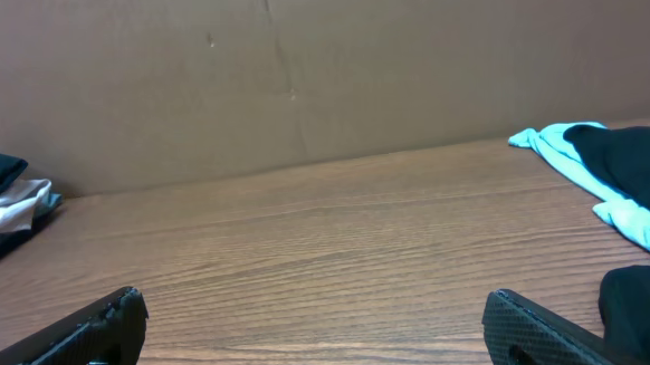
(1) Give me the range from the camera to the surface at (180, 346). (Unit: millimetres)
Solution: It's 335 millimetres away.
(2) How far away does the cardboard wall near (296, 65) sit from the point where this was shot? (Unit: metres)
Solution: Close to 0.563 metres.
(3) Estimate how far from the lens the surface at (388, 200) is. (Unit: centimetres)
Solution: The depth is 49.5 centimetres.
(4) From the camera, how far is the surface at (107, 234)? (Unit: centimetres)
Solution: The camera is 56.3 centimetres from the surface at (107, 234).
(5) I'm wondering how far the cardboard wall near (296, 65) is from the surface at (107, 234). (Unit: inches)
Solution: ~15.8 inches
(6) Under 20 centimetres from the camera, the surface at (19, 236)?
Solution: No.
